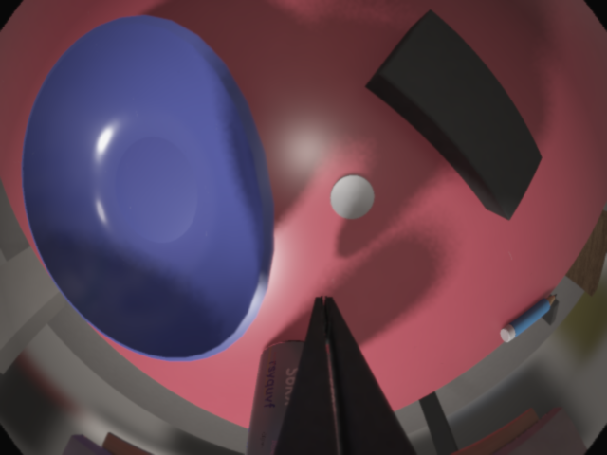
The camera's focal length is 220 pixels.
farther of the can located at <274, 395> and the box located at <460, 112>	the can
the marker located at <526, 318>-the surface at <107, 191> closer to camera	the surface at <107, 191>
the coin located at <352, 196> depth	10.5 cm
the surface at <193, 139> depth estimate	9.1 cm
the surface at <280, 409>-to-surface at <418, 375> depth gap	8.0 cm
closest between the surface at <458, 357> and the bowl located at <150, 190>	the bowl located at <150, 190>
